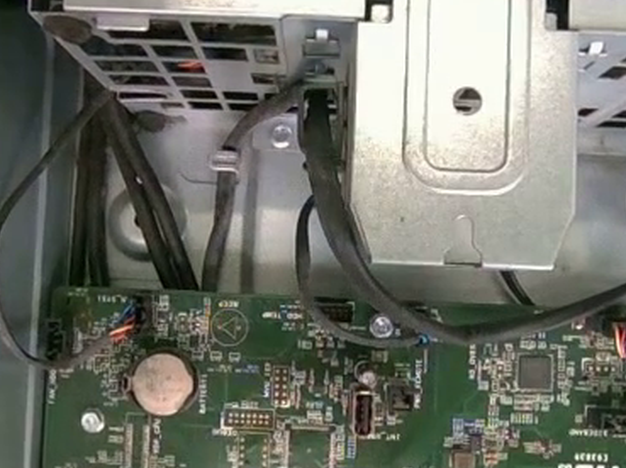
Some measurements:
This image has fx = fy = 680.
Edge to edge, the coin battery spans 2 centimeters.
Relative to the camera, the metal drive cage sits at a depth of 14 centimeters.
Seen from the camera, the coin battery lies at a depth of 22 centimeters.
